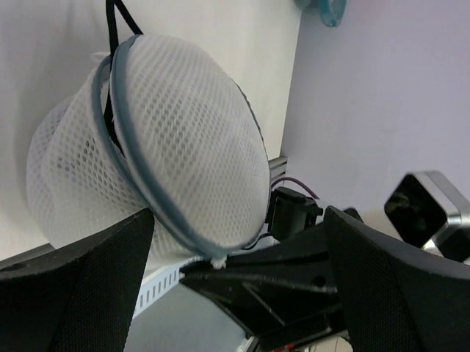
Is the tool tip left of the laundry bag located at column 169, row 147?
No.
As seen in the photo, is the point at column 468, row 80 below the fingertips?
No.
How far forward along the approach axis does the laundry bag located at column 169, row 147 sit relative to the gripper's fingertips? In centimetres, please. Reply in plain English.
2.4 centimeters.
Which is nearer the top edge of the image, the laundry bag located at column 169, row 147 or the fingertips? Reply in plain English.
The laundry bag located at column 169, row 147 is nearer the top of the image than the fingertips.
